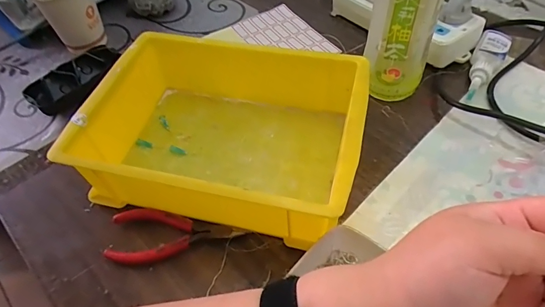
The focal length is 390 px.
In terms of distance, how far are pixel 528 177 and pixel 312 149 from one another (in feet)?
0.659

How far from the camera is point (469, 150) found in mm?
380

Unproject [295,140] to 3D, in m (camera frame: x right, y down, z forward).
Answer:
(0.024, -0.014, 0.406)

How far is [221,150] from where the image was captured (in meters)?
0.397

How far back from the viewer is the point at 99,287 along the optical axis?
31.8 centimetres

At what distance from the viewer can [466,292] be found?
169mm

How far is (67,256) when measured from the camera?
33.2 cm

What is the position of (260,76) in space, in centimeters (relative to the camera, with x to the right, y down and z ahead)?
(-1.3, -8.4, 42.1)

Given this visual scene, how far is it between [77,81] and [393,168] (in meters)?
0.370

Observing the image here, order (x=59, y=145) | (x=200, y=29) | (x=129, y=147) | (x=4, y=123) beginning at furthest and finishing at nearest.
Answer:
(x=200, y=29)
(x=4, y=123)
(x=129, y=147)
(x=59, y=145)

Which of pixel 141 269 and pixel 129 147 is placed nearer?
pixel 141 269

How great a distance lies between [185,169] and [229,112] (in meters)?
0.087

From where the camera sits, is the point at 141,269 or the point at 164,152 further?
the point at 164,152

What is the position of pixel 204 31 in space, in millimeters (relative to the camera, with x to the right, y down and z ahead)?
(-94, -169, 535)

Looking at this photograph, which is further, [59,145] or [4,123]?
[4,123]

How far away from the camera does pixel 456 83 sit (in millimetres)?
444

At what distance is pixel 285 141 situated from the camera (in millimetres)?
404

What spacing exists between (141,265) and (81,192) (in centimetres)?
10.2

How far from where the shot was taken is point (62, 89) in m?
0.448

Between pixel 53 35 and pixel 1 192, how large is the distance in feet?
0.745

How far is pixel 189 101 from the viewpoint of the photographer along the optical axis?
0.437 m

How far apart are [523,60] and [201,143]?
1.281ft

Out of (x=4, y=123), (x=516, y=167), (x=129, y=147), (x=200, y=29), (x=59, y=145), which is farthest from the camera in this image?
(x=200, y=29)
